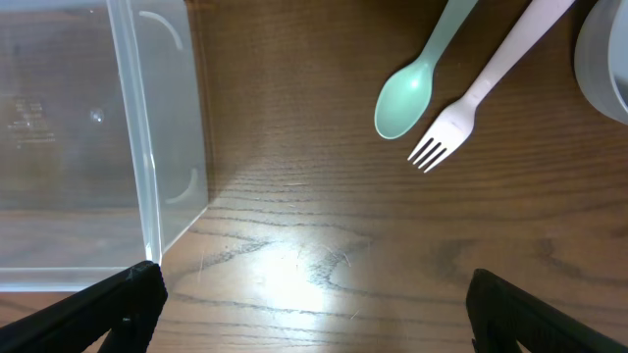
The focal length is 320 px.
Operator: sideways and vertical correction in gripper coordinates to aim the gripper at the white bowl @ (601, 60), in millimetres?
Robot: right: 171 mm, up: 55 mm
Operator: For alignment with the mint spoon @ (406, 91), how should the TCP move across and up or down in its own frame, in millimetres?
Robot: right: 65 mm, up: 32 mm
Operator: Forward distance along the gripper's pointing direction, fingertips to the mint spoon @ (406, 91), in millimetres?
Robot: 154 mm
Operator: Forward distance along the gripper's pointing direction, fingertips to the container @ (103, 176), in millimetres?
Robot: 164 mm
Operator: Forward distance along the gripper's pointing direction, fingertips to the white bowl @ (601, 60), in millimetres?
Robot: 128 mm
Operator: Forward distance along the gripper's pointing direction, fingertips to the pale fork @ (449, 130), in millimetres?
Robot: 144 mm
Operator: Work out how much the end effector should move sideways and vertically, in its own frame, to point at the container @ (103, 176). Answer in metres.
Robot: left: 0.172 m, down: 0.038 m
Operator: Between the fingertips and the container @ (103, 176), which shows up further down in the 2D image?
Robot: the fingertips
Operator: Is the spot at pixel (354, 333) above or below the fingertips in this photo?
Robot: below
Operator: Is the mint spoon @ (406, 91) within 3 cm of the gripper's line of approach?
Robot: no
